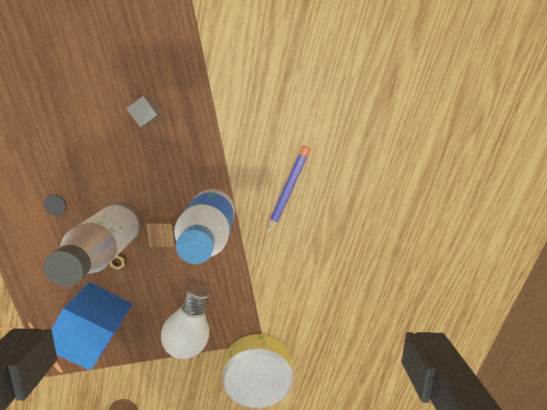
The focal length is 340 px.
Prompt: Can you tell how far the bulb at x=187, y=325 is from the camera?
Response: 36.9 cm

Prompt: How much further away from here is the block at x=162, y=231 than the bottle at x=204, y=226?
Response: 6.9 cm

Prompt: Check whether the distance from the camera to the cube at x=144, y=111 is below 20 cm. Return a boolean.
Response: False

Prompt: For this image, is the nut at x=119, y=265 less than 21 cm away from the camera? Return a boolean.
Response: False

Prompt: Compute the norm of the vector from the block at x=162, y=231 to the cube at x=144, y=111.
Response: 12.0 cm

